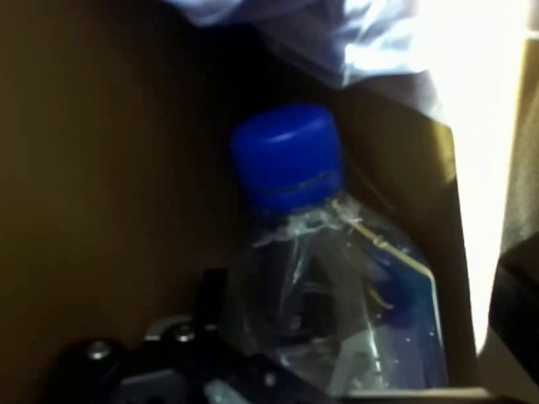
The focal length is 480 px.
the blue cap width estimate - 0.031 m
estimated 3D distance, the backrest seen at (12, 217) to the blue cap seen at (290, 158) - 0.071 m
